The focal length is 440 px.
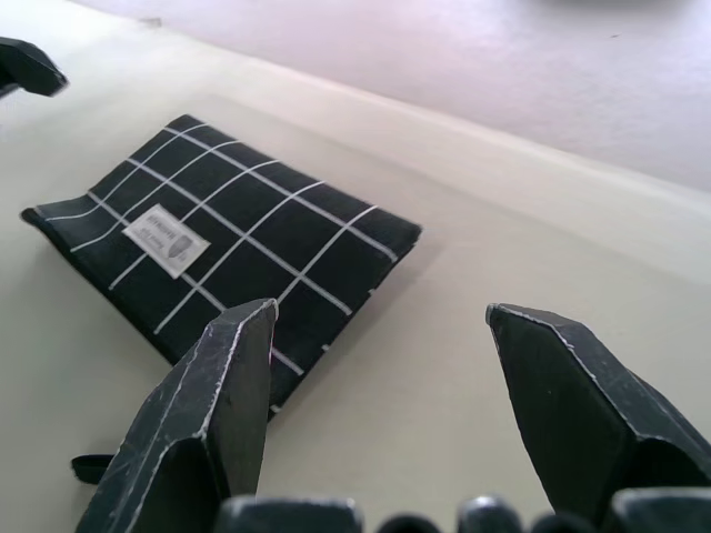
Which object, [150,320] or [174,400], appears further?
[150,320]

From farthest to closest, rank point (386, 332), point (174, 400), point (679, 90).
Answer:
point (679, 90), point (386, 332), point (174, 400)

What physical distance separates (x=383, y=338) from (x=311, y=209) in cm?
7.6

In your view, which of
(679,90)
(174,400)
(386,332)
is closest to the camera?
(174,400)

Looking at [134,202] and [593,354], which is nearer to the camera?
[593,354]

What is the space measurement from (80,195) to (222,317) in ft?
0.90

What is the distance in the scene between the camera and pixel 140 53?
0.40 meters

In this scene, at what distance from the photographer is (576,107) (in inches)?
11.18

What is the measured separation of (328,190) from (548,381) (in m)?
0.18

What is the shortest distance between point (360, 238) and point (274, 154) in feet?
0.35

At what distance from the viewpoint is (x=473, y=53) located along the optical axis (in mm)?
334

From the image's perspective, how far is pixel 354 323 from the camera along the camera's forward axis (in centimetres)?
21.1

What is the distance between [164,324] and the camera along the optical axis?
207 mm

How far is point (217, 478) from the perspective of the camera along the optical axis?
0.195 ft

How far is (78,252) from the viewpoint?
241 mm

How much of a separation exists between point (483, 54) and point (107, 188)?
284 mm

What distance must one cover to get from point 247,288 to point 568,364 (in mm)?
162

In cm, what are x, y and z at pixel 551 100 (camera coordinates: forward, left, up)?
(29.1, -13.5, 11.1)

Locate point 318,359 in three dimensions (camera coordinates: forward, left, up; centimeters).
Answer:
(19.1, 1.3, -4.0)

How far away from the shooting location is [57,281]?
26.1 centimetres

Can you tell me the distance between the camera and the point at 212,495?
0.198 feet

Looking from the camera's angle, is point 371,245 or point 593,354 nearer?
point 593,354

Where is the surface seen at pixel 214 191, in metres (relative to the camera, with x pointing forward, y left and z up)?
(0.247, 0.076, 0.042)
